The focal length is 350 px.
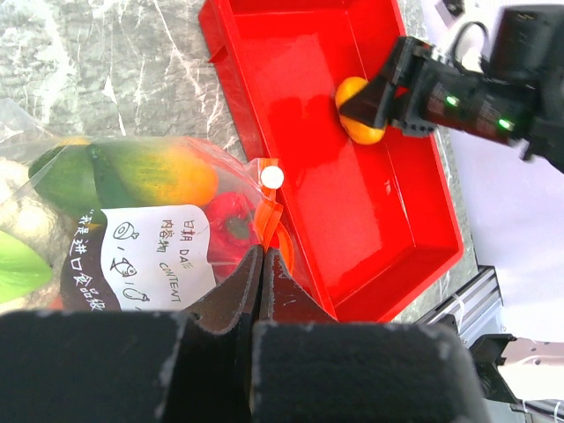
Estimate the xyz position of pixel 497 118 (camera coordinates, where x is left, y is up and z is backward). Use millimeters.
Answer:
(-204, 90, -322)

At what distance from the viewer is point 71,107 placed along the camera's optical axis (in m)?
0.319

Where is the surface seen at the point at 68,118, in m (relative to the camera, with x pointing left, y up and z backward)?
(0.197, 0.088, -0.317)

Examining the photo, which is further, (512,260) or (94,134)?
(512,260)

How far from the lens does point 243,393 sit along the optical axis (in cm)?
6.6

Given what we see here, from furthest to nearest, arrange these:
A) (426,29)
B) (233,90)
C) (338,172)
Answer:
(426,29) > (338,172) > (233,90)

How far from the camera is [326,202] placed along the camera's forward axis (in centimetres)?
48.1

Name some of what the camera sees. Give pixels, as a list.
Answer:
- clear floppy zip-top bag (151, 251)
- small white slider knob (271, 176)
- orange-red zipper strip (269, 216)

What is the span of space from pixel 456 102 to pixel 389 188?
218mm

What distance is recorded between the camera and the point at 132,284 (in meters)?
0.196

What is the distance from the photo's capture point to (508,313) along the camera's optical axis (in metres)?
0.748

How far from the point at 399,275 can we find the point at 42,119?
474 millimetres

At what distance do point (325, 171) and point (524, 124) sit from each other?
23.6 cm

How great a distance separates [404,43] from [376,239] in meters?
0.280

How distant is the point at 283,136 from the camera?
0.447m

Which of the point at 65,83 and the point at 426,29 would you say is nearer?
the point at 65,83

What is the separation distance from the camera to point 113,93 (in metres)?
0.340

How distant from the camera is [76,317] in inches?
1.33
